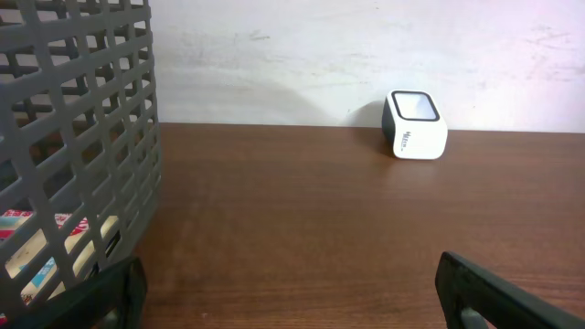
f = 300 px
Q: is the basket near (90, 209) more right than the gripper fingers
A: No.
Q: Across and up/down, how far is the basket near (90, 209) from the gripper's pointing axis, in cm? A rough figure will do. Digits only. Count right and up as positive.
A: (-14, -5)
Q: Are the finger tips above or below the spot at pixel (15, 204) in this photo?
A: Below.
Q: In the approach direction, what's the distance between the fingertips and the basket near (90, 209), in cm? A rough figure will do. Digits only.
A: 10
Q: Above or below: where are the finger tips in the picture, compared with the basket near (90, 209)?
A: Below.
